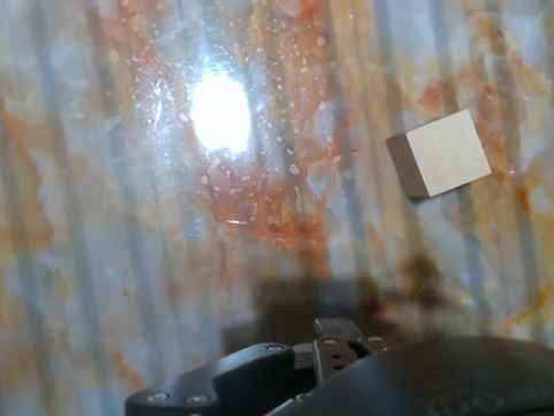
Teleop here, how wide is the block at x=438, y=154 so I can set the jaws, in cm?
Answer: Probably around 6.2 centimetres.
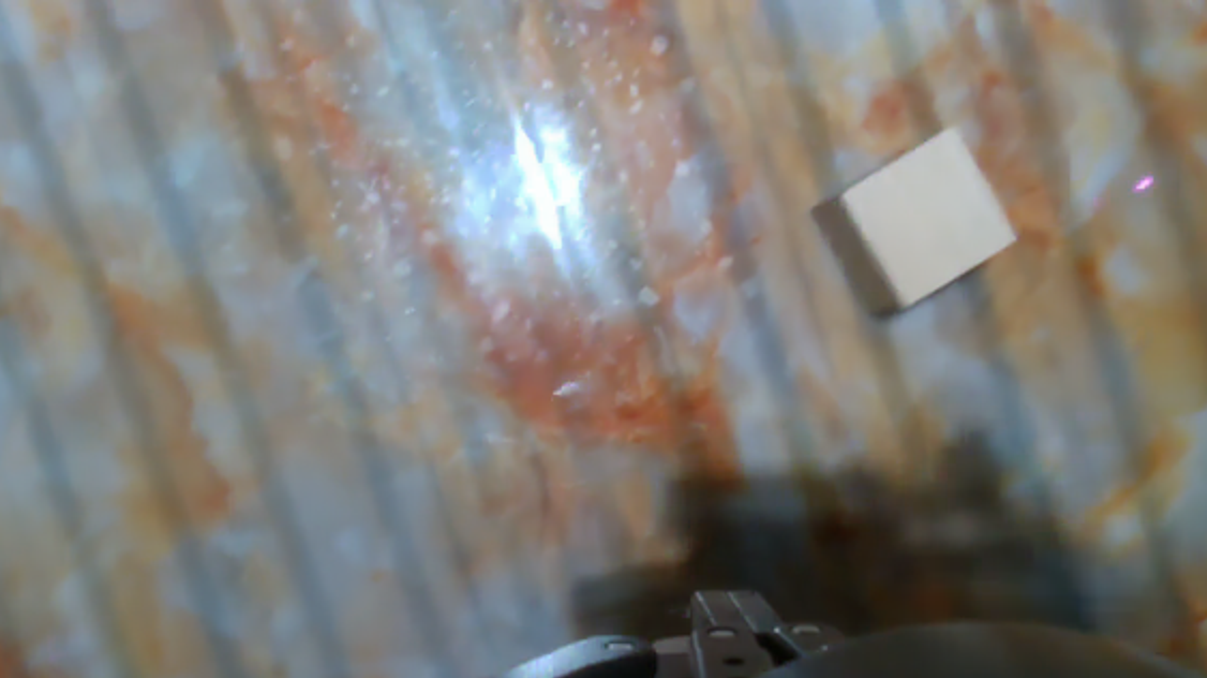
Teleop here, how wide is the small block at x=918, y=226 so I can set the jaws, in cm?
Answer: Probably around 6.2 centimetres.
